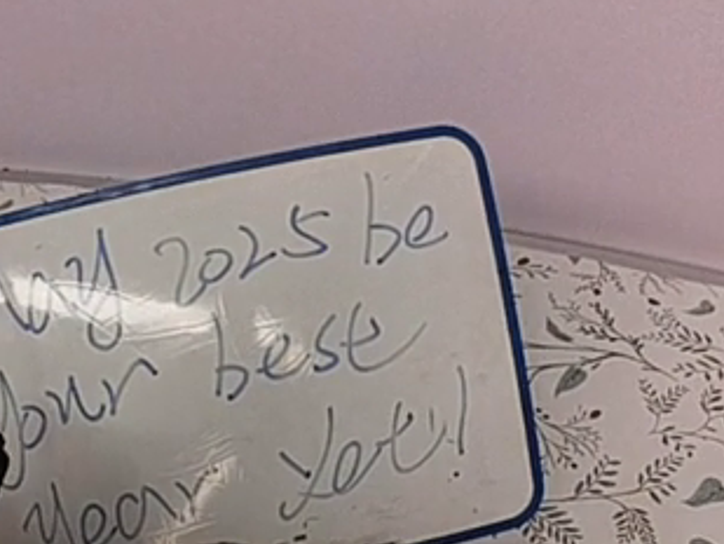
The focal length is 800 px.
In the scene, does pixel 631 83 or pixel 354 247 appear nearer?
pixel 354 247

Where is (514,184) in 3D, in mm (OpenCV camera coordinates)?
(119, -70, 621)

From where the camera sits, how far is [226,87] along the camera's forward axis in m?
0.64

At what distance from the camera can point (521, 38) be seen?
0.55 meters

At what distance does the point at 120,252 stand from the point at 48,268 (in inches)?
1.47

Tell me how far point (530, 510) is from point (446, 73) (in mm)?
325

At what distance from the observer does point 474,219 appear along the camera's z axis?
404 mm

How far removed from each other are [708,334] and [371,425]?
0.948 feet

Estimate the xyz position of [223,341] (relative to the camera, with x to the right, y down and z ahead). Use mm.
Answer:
(-67, 33, 381)

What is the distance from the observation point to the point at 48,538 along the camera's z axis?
362mm

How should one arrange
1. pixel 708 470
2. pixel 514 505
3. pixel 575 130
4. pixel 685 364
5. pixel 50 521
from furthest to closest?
pixel 575 130 → pixel 685 364 → pixel 708 470 → pixel 514 505 → pixel 50 521

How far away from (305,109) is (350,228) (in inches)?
10.48

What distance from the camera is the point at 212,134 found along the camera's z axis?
26.46 inches

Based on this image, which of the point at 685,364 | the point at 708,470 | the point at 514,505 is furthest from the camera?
the point at 685,364

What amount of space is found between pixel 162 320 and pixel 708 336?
1.254ft

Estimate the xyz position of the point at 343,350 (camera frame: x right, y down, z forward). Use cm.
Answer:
(-0.9, 3.8, 39.0)

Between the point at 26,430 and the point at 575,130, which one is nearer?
the point at 26,430

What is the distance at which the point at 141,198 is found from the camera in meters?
0.38

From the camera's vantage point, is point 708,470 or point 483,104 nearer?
point 708,470

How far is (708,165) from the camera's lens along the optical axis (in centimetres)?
55.9

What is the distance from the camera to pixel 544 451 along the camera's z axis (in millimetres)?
466

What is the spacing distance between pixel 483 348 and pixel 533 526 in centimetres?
11.1

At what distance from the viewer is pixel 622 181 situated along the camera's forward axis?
591mm
